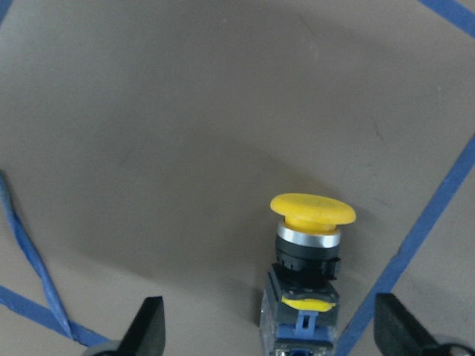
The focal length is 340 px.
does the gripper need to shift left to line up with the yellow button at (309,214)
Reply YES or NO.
NO
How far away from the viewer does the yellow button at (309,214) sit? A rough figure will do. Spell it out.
fifteen centimetres
